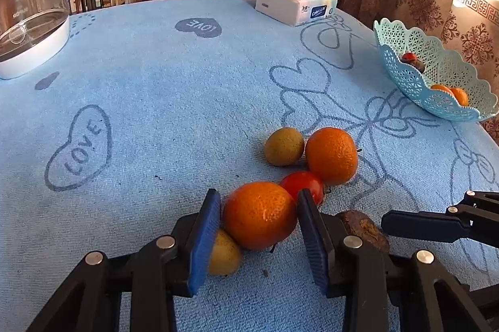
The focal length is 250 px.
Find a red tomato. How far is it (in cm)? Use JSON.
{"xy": [295, 181], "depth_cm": 14.0}
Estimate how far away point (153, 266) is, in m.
0.06
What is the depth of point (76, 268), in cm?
5.5
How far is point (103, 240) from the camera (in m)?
0.11
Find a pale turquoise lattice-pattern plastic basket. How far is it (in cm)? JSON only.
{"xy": [447, 67], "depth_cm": 31.3}
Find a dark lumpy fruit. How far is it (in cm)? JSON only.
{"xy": [357, 223], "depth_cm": 12.0}
